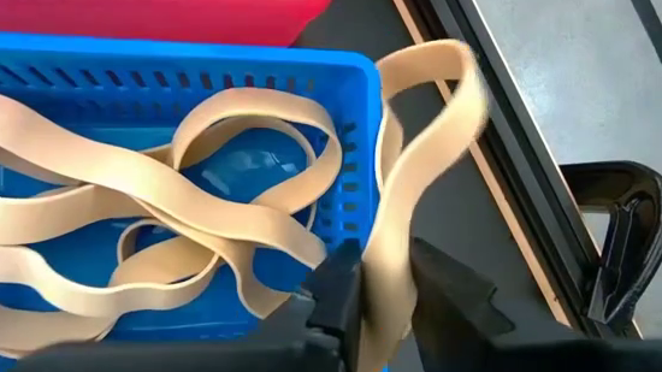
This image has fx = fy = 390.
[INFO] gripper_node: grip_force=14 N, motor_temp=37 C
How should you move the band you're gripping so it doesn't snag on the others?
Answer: Lift it slowly and straight up.
Can you tell if the point at <7, 74> is closer to the camera than the point at <241, 326>? (Y/N)
Answer: Y
The point at <549, 22> is how far from the camera, in mm? A rough figure will do. Tell me briefly.
Answer: Approximately 1128 millimeters.
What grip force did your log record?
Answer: The log recorded a grip force of 14 N.
How much distance separates the camera from the black clamp at <627, 238>, in mm? A rough figure will do. Tell me briefly.
Answer: About 180 millimeters.
Please estimate how far the point at <419, 52> lies from the point at <90, 178>. Report lengths in mm. A rough figure will do. Tell me briefly.
Answer: Estimated: 110 millimeters.
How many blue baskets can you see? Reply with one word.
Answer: One
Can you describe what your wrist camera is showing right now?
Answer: Black gripper fingers are holding a looped tan band near the edge of a blue plastic basket. More tan bands lie tangled inside the basket, and something red is next to it. To the right are a dark surface with a light brown edge, a pale grey area and a shiny black object shaped like a handle.
